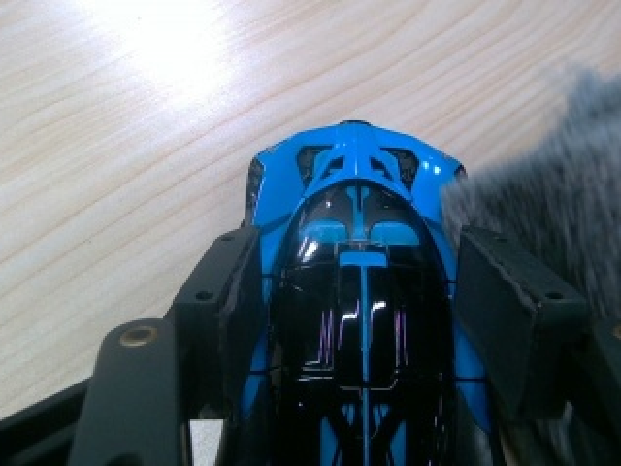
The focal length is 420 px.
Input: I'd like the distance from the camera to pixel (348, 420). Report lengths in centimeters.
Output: 7.6 cm
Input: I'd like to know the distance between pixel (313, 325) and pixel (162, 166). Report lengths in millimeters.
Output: 102 mm
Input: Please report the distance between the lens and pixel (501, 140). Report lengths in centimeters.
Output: 16.5 cm
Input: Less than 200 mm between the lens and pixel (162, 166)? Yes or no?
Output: yes
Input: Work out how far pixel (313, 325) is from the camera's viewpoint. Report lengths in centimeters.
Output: 8.4 cm
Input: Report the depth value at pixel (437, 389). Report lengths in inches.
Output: 3.2 in
